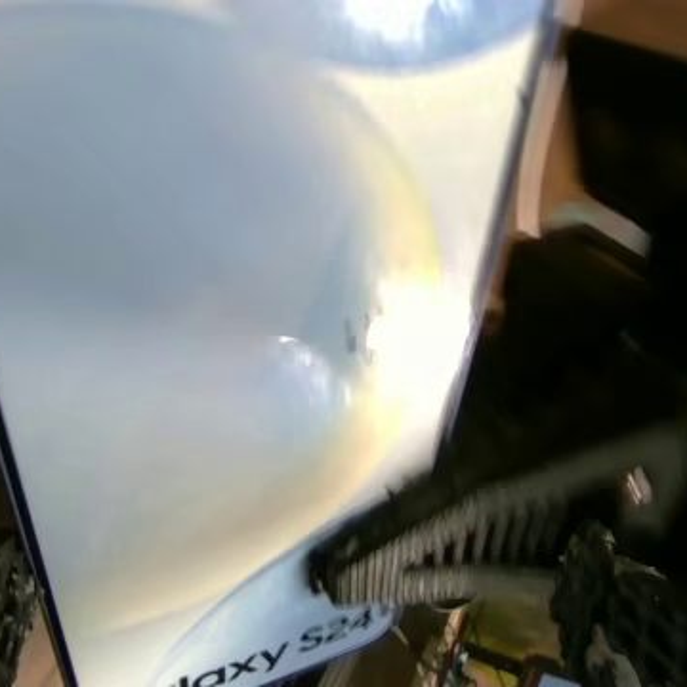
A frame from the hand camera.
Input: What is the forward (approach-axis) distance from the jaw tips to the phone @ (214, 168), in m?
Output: approx. 0.012 m
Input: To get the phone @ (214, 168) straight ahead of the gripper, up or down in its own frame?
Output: up
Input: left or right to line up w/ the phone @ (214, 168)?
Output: left
